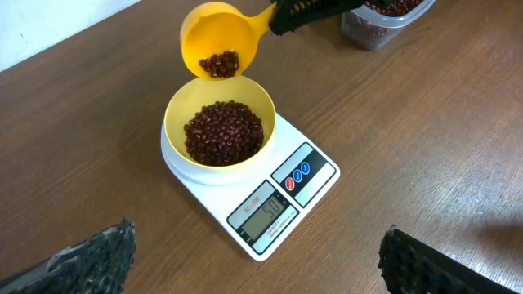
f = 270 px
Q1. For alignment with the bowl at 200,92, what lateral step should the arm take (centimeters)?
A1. left by 7

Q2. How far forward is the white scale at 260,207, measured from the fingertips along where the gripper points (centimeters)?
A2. 18

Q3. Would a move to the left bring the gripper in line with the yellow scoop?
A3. yes

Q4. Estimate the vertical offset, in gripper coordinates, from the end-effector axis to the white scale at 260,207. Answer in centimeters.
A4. down by 13

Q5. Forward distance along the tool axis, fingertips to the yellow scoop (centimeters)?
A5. 17

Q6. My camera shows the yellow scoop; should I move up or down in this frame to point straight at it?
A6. up

